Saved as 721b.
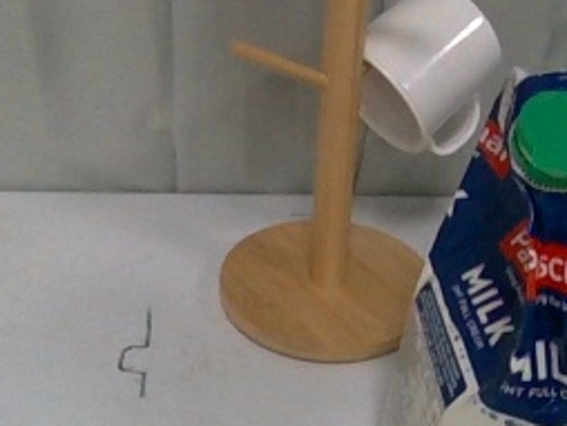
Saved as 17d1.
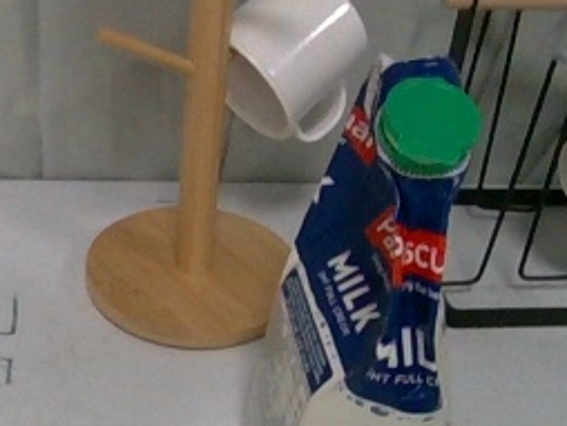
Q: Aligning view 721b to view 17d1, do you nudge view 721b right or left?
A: left
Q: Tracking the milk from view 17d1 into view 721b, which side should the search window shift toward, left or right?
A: right
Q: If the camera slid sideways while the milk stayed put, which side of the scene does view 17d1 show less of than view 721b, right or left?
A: left
